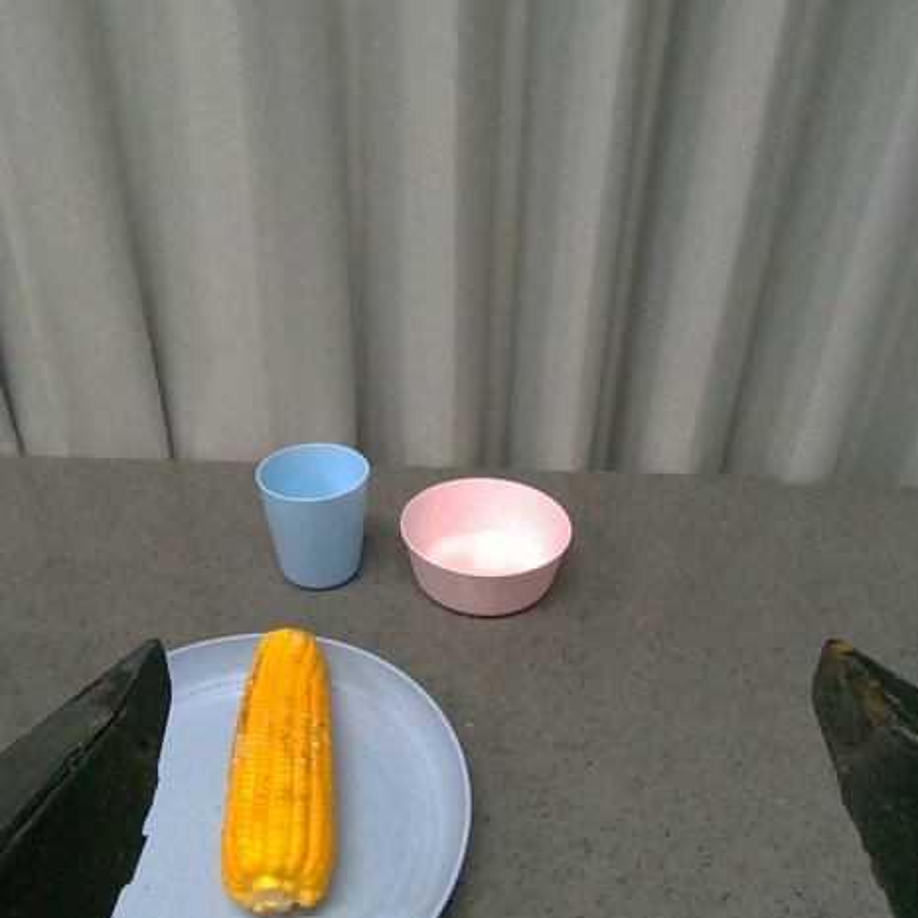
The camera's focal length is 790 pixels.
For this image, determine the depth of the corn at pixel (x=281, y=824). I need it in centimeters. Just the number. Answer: 33.9
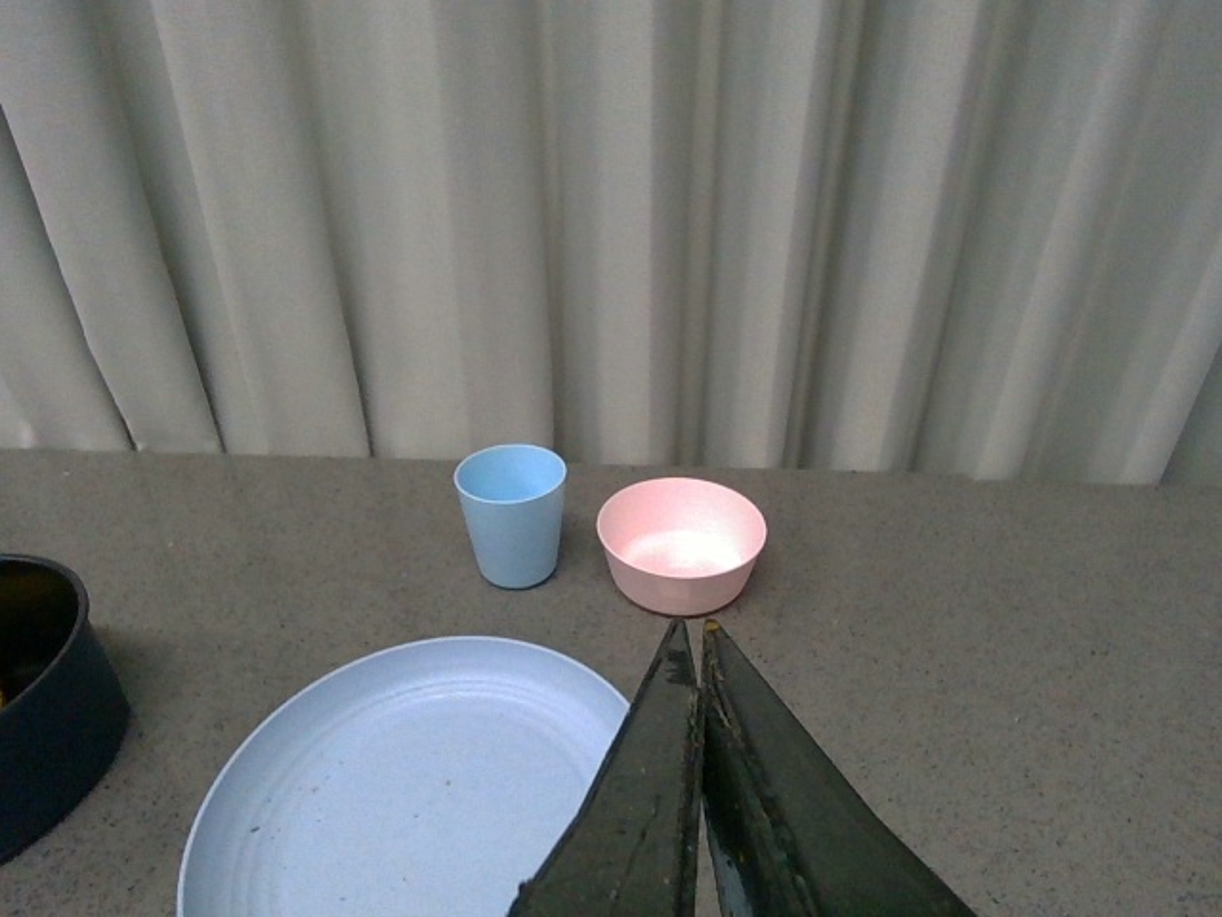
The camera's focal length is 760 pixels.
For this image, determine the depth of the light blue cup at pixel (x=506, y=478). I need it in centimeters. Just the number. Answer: 57.3
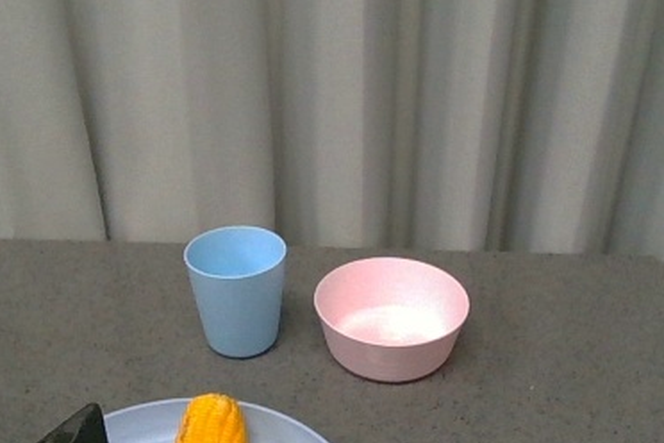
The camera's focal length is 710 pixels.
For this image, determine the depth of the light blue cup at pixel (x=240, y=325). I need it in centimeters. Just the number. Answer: 54.1
